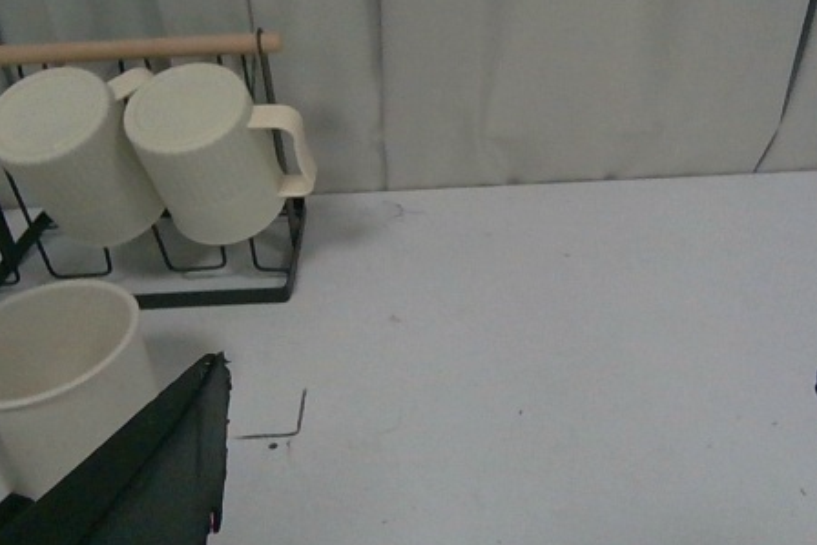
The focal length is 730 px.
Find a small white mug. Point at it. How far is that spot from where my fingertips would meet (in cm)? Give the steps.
Where the fingertips would meet: pixel (493, 357), depth ~ 10.0 cm
Small white mug: pixel (53, 130), depth ~ 41.5 cm
Ahead = object depth - fingertip depth = 41.5 - 10.0 = 31.5 cm
Right of the fingertips ~ -22.8 cm
Down from the fingertips ~ -6.0 cm
Total distance = sqrt(ahead**2 + right**2 + down**2) = sqrt(31.5**2 + (-22.8)**2 + (-6.0)**2) = 39.3 cm
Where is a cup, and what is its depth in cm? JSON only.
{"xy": [48, 369], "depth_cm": 41.0}
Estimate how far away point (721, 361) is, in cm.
45.5
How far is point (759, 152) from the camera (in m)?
0.630
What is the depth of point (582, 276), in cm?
53.3
